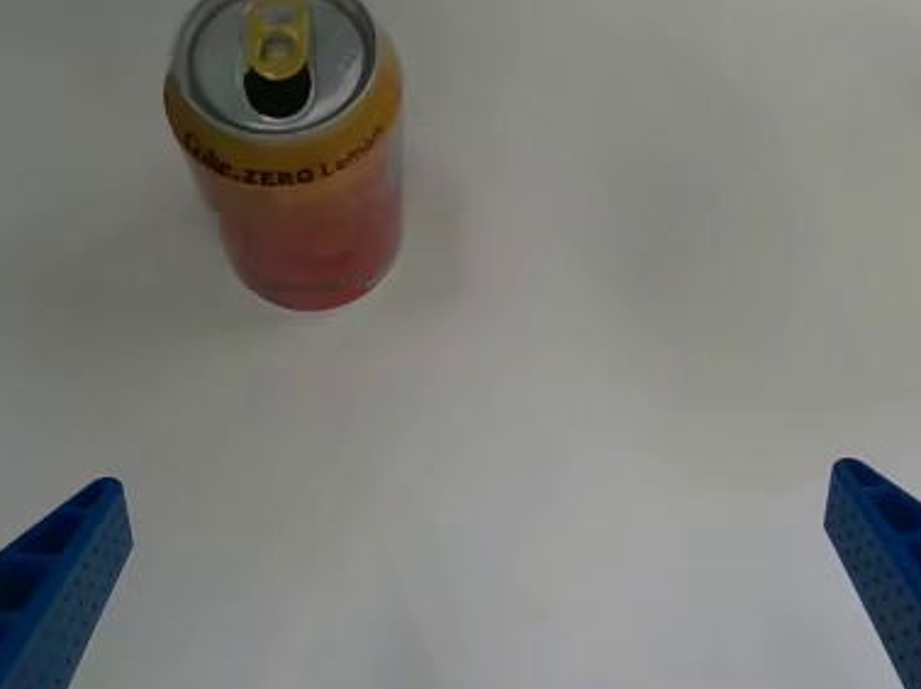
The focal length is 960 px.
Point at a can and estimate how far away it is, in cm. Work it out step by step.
Position in the image: (291, 110)
Edge pixels: (179, 139), (398, 139)
Size in pixels = 398 − 179 = 219 px
Physical size ≈ 6.1 cm
Depth = focal length × physical size ÷ size in pixels = 960 × 6.1 ÷ 219 = 26.7 cm
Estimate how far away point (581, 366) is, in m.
0.356
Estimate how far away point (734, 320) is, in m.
0.372
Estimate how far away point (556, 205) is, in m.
0.382
